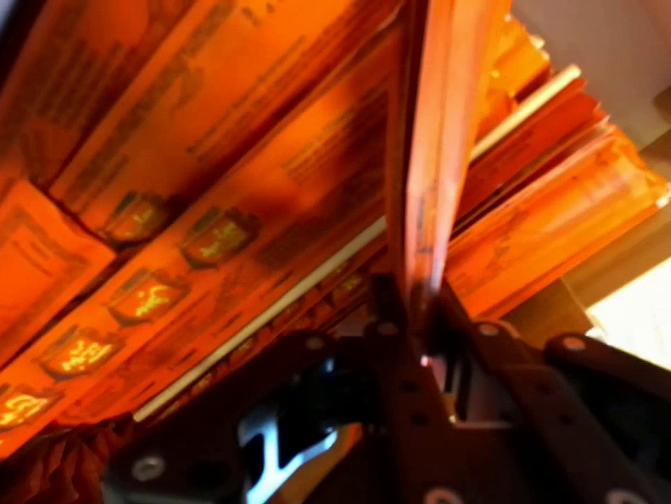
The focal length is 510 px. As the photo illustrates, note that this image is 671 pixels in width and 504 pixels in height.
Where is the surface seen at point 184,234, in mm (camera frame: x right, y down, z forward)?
(-40, -5, 134)

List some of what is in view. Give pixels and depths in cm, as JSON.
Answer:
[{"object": "narrow orange-red strip", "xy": [439, 141], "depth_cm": 12.1}]

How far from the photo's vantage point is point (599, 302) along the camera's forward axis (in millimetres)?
184

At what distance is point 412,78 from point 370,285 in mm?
70

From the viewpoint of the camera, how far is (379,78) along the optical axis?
0.119 m

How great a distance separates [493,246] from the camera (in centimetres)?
17.1

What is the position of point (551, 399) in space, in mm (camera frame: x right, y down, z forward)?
(39, 27, 95)

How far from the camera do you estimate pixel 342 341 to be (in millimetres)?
129

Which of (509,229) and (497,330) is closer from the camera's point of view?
(497,330)

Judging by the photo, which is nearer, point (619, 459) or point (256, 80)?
point (619, 459)

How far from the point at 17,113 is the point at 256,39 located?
0.054 metres

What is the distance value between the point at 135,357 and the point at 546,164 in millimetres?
148

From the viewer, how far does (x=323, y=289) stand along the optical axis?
0.597ft

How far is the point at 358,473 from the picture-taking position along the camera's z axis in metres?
0.085

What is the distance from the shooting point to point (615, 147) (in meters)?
0.151

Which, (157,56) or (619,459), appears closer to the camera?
(619,459)

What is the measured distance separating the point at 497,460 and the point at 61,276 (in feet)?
0.364

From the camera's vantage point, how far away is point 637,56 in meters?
0.179
